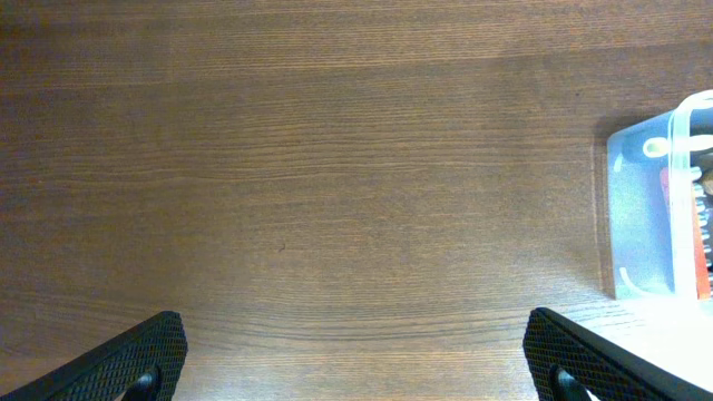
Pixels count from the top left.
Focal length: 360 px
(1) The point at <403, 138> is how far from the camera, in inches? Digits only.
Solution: 13.8
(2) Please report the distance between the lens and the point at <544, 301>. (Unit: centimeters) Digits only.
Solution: 34.2
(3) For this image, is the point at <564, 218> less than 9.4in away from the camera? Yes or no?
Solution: no
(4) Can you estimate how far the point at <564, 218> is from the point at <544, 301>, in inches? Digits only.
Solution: 3.2
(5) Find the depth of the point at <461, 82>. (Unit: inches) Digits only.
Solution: 13.6
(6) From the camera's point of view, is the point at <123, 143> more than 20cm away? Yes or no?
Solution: yes
